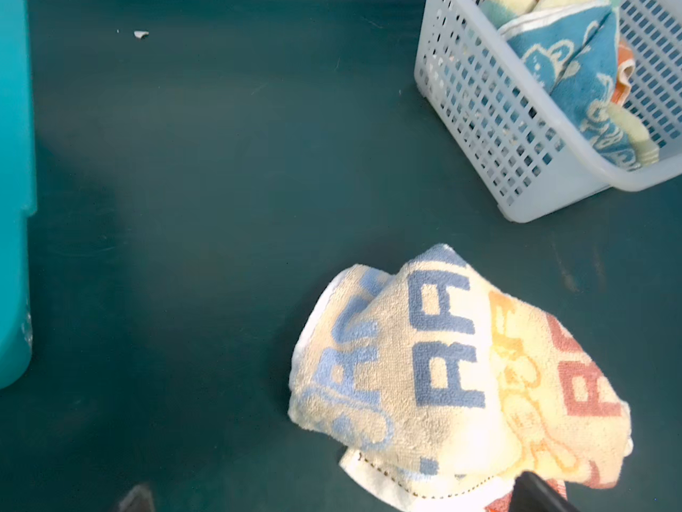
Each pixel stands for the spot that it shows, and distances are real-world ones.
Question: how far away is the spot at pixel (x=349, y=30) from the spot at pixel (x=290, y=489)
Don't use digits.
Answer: forty-one centimetres

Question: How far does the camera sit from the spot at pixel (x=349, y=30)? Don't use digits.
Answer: forty centimetres

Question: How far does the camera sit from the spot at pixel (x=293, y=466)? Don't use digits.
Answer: twenty centimetres

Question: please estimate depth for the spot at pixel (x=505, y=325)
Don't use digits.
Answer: twenty-two centimetres

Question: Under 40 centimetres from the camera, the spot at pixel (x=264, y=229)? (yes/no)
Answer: yes

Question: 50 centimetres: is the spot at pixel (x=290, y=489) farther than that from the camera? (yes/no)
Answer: no

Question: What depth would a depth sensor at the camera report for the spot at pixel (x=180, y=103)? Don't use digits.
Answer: twenty-nine centimetres

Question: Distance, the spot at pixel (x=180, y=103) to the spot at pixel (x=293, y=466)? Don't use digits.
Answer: twenty-seven centimetres

